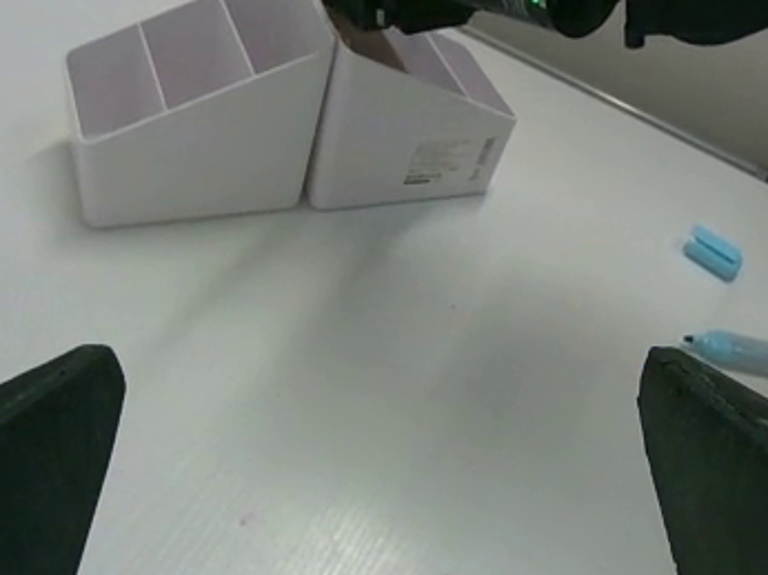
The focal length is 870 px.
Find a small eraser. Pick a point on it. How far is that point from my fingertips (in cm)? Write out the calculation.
Where the fingertips would meet: at (376, 364), depth ~ 14.9 cm
Small eraser: at (711, 251), depth ~ 64.9 cm
Forward = object depth - fingertip depth = 64.9 - 14.9 = 50.0 cm
Right of the fingertips ~ 23.2 cm
Down from the fingertips ~ -2.9 cm
Straight-line distance = sqrt(forward**2 + right**2 + down**2) = sqrt(50.0**2 + 23.2**2 + (-2.9)**2) = 55.2 cm
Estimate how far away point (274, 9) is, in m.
0.55
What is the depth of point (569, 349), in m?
0.57
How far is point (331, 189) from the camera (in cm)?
58.5
